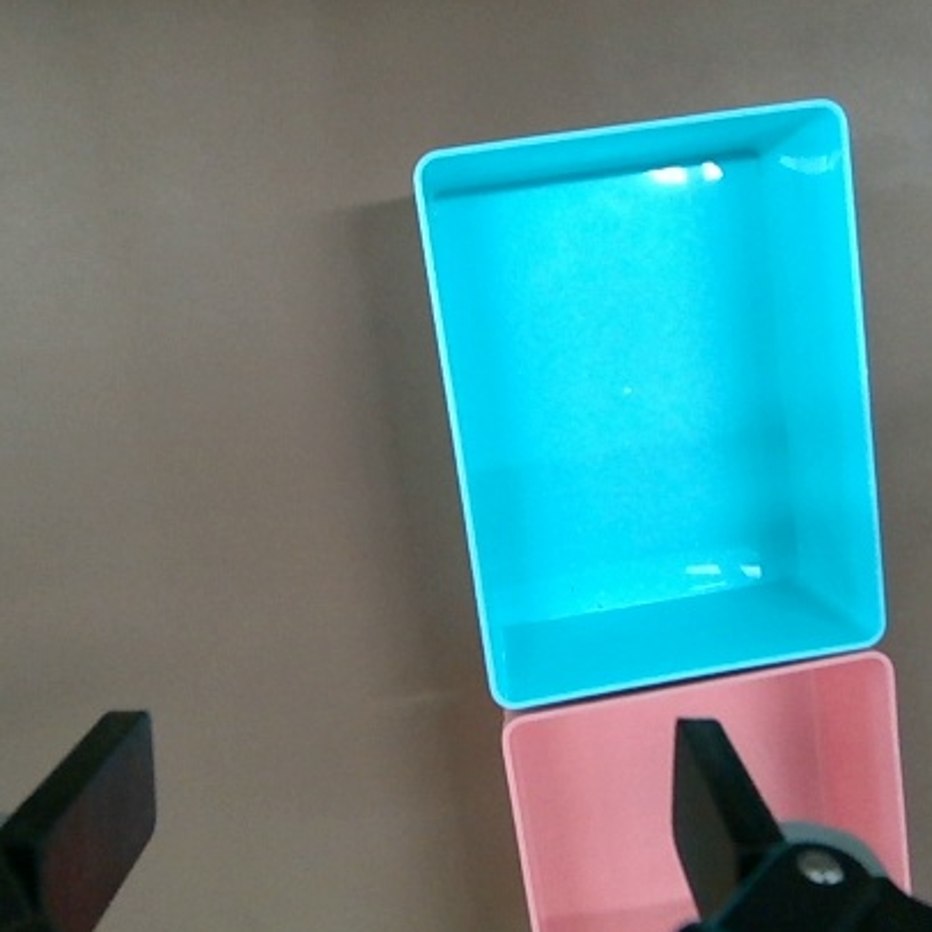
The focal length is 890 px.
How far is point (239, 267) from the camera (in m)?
0.57
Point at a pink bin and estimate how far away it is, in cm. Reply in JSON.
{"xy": [813, 726], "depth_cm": 63.6}
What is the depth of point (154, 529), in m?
0.59
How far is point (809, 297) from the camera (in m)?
0.55
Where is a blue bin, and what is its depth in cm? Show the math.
Location: (646, 290)
Edges: (452, 433), (866, 374)
Apparent span = √((866 − 452)² + (433 − 374)²) = 418 px
Physical span ≈ 25.7 cm
Distance = focal length × physical span / apparent span = 890 × 25.7 / 418 = 54.7 cm
